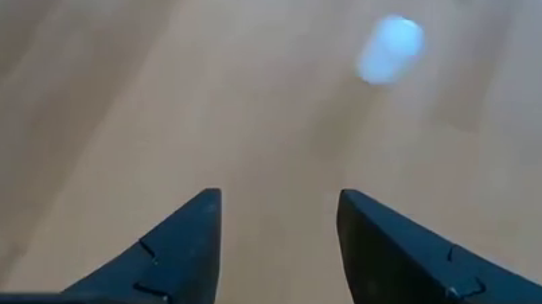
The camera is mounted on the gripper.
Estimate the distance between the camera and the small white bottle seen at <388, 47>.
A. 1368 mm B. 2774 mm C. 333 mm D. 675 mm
C.
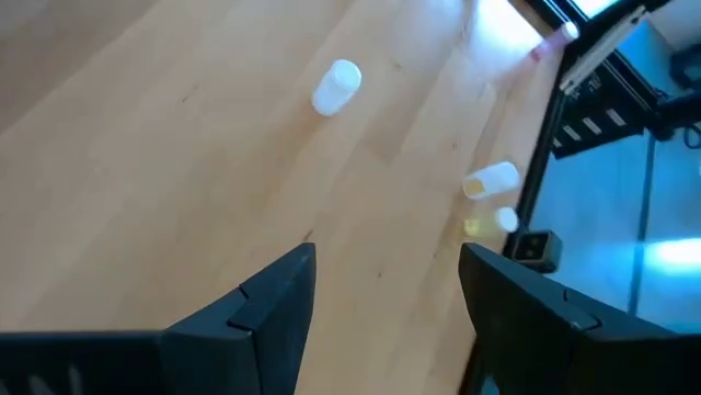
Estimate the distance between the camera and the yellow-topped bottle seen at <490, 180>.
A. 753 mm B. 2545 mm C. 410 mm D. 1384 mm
C.
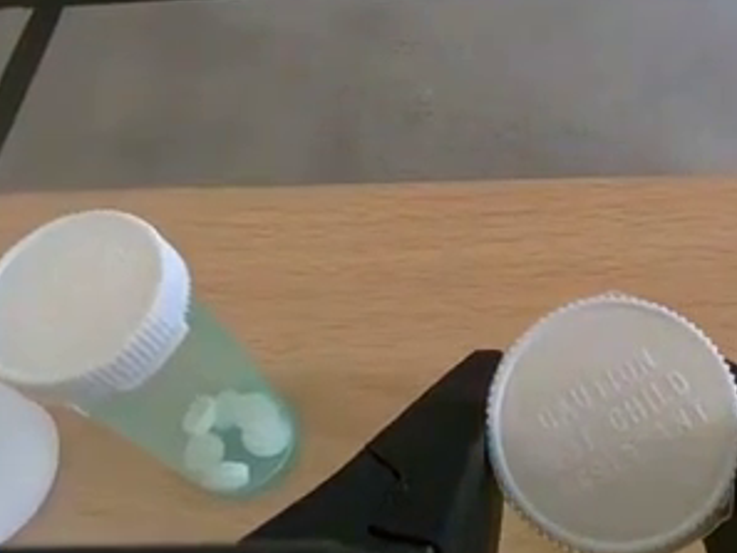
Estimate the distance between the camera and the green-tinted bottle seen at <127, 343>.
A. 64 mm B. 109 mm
B.
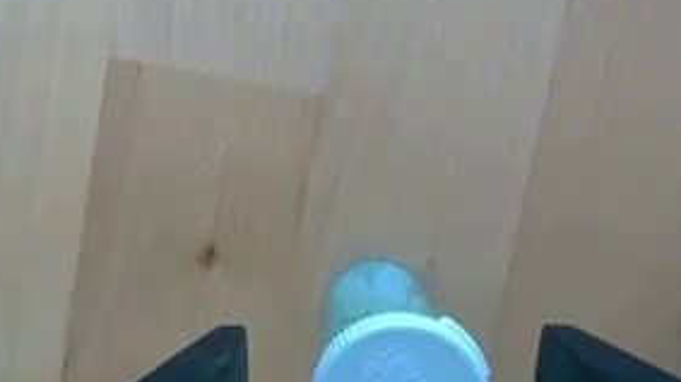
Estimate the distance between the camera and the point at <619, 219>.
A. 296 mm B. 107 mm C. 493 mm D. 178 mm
D.
